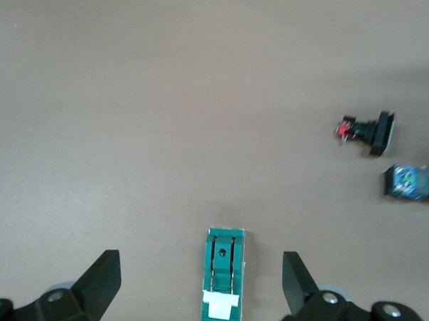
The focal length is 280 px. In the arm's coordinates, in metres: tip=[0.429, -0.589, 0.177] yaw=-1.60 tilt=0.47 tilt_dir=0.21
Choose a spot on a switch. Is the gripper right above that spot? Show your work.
Switch: pixel (224, 284)
Going straight down, the gripper lands at: (226, 267)
Gap right in the picture ≈ -0.004 m
Gap up in the picture ≈ -0.018 m
Picture right, in the arm's axes = (cos(yaw), sin(yaw)) = (cos(-1.60), sin(-1.60)) = (-0.029, -1.000)
Picture up, in the arm's axes = (-sin(yaw), cos(yaw)) = (1.000, -0.029)
Move = gap right × picture right + gap up × picture up = -0.004 × (-0.029, -1.000) + (-0.018) × (1.000, -0.029) = (-0.018, 0.005) m
Goal = tip + move = (0.429, -0.589) + (-0.018, 0.005) = (0.411, -0.584) m
Distance to move = √((-0.018)² + 0.005²) = 0.019 m
Lined up (within 0.02 m)? 0.019 < 0.02, so yes
